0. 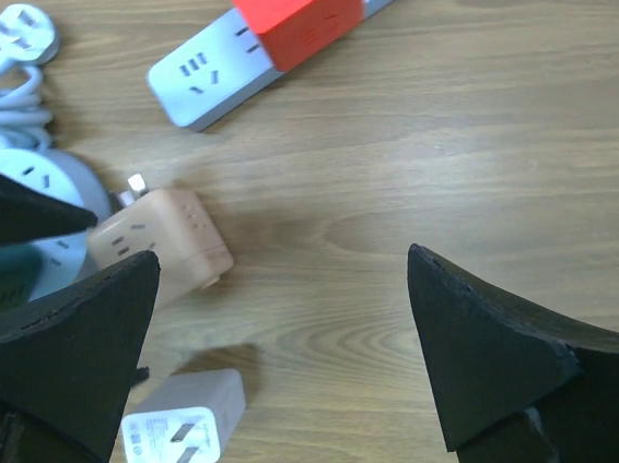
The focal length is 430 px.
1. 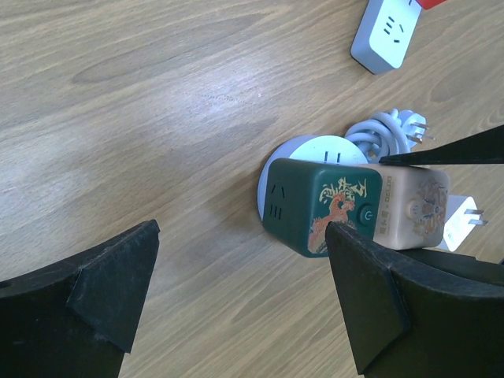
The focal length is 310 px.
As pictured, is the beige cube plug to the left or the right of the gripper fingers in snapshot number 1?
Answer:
Right.
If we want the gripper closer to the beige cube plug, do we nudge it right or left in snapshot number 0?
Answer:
Left.
